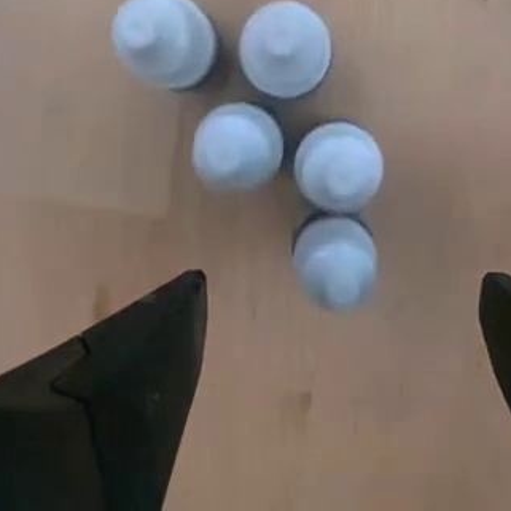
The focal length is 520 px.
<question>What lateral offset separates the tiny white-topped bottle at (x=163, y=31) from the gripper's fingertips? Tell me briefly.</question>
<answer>3 cm left, roughly.</answer>
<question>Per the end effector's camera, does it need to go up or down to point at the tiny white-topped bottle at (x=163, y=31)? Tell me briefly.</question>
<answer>The gripper should go up.</answer>
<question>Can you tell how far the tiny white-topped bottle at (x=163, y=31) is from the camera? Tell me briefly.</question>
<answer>Maybe 9 cm.</answer>
